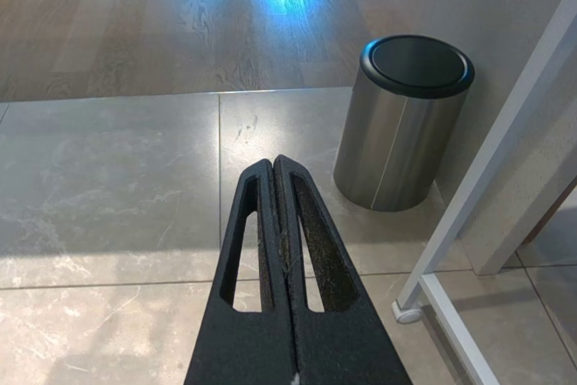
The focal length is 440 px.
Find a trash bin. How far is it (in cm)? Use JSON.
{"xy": [414, 80], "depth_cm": 76.1}
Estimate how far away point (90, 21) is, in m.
1.444
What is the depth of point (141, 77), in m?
1.244
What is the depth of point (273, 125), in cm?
110.4
